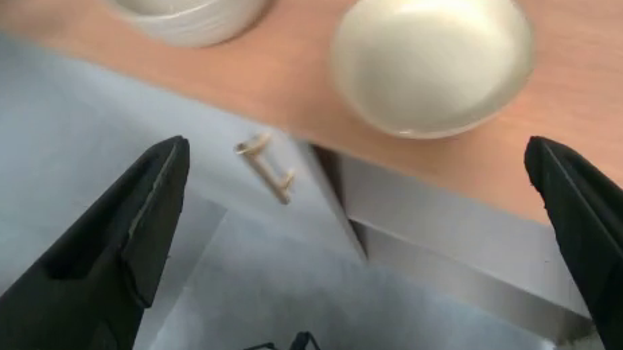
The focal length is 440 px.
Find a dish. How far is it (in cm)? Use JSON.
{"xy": [435, 54], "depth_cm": 30.4}
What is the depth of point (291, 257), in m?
1.061
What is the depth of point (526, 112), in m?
0.268
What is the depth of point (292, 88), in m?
0.316
